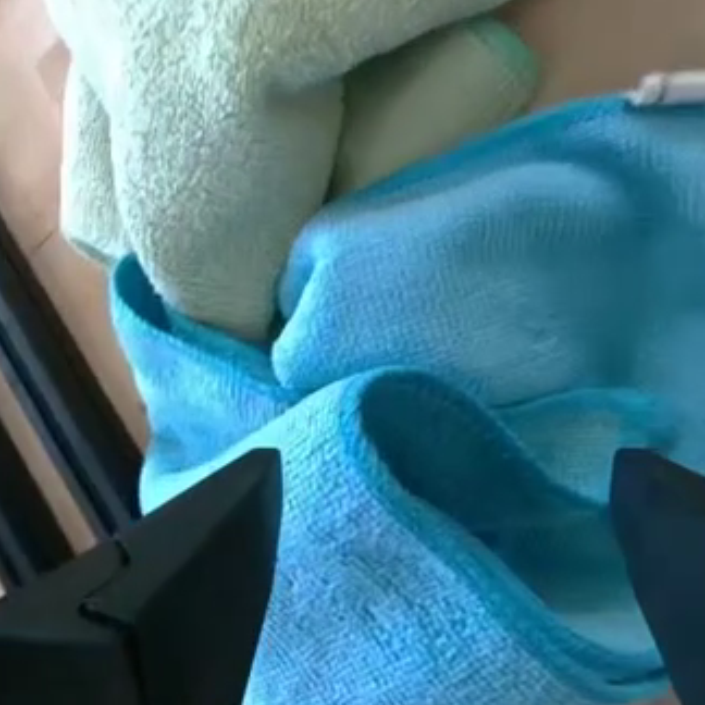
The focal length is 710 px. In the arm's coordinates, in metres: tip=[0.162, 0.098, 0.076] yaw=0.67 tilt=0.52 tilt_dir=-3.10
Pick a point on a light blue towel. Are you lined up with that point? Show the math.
Light blue towel: pixel (566, 377)
Spot straight below the gripper: (551, 427)
Offset right in the image ~ 0.003 m
Offset up in the image ~ 0.012 m
Image right, in the arm's axes = (cos(yaw), sin(yaw)) = (cos(0.67), sin(0.67)) = (0.784, 0.621)
Image up, in the arm's axes = (-sin(yaw), cos(yaw)) = (-0.621, 0.784)
Move = offset right * image right + offset up * image up = 0.003 * (0.784, 0.621) + 0.012 * (-0.621, 0.784) = (-0.005, 0.011) m
New position = tip + move = (0.162, 0.098) + (-0.005, 0.011) = (0.157, 0.109) m
Length of the move = sqrt((-0.005)**2 + 0.011**2) = 0.012 m
Lined up (within 0.02 m)? 0.012 < 0.02, so yes
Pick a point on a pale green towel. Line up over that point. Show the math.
Pale green towel: pixel (238, 114)
Spot straight below the gripper: (551, 427)
Offset right in the image ~ -0.069 m
Offset up in the image ~ 0.075 m
Image right, in the arm's axes = (cos(yaw), sin(yaw)) = (cos(0.67), sin(0.67)) = (0.784, 0.621)
Image up, in the arm's axes = (-sin(yaw), cos(yaw)) = (-0.621, 0.784)
Move = offset right * image right + offset up * image up = -0.069 * (0.784, 0.621) + 0.075 * (-0.621, 0.784) = (-0.101, 0.016) m
New position = tip + move = (0.162, 0.098) + (-0.101, 0.016) = (0.061, 0.114) m
Length of the move = sqrt((-0.101)**2 + 0.016**2) = 0.102 m
Lined up before moving (within 0.02 m)? 0.102 >= 0.02, so no
